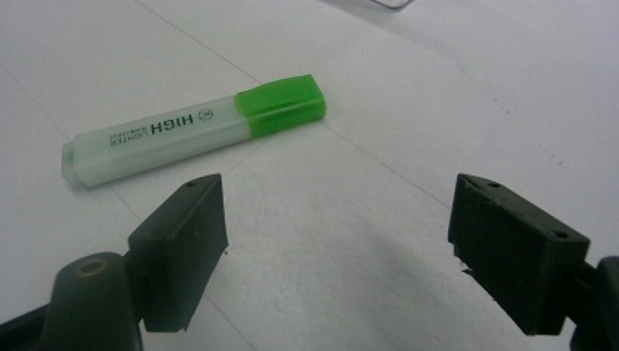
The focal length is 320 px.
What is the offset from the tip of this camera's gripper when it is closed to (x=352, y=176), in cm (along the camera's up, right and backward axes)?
(0.8, 1.2, -3.7)

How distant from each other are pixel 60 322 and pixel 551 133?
204mm

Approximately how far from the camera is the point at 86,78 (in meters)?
0.19

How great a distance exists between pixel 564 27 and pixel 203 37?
237mm

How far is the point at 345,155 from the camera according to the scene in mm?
156

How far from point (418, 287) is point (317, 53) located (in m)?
0.14

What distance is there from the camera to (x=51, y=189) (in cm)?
14.9

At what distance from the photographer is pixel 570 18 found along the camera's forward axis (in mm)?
212

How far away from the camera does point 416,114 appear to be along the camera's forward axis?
169 millimetres

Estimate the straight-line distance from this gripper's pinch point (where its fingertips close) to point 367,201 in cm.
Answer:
3.5

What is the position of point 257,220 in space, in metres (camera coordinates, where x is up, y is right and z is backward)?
(-0.019, -0.022, -0.139)

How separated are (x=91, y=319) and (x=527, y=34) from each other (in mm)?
261

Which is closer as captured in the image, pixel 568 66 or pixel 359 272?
pixel 359 272

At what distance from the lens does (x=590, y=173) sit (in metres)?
0.15

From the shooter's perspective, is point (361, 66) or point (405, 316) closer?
point (405, 316)

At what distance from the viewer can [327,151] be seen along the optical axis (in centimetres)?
15.7

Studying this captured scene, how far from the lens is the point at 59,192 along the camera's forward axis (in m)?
0.15

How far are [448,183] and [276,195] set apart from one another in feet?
0.26

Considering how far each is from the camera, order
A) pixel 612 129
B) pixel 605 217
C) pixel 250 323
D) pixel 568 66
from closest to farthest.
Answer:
pixel 250 323, pixel 605 217, pixel 612 129, pixel 568 66

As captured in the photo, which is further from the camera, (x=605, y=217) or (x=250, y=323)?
(x=605, y=217)

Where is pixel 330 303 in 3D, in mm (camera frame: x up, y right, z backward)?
(-49, 9, -121)

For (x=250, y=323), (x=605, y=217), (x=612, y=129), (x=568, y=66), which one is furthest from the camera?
(x=568, y=66)

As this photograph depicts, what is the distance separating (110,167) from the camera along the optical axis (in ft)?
0.46

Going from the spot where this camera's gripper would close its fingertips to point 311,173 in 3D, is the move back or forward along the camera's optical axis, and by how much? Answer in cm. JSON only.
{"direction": "forward", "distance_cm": 3.8}

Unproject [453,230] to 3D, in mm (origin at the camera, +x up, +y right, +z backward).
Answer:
(-16, 44, -95)

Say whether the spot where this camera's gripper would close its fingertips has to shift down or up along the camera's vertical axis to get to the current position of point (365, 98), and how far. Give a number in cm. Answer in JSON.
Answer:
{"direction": "up", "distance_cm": 5.1}

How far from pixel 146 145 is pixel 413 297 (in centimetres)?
13.1
